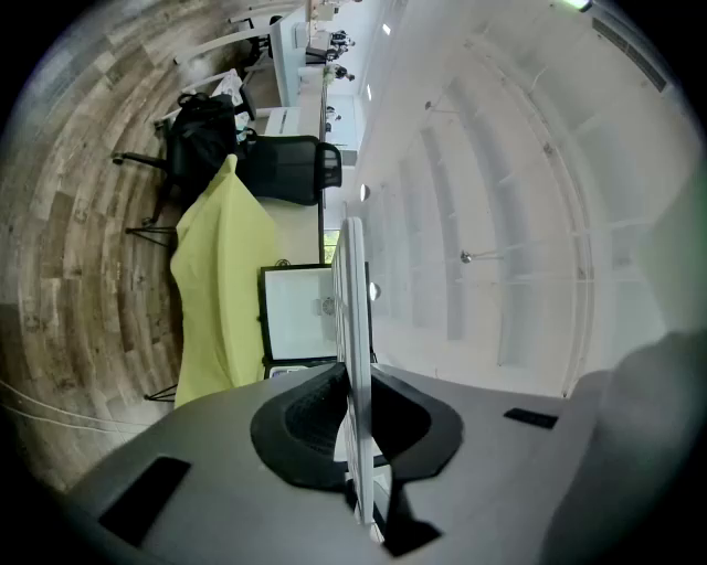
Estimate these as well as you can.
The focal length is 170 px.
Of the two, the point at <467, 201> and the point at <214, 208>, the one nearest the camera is the point at <214, 208>.
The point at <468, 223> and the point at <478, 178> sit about 0.81 m from each other.
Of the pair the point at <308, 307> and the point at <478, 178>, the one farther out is the point at <478, 178>.
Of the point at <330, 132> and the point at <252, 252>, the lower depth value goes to the point at <252, 252>.
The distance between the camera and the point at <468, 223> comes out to 2.48 m.
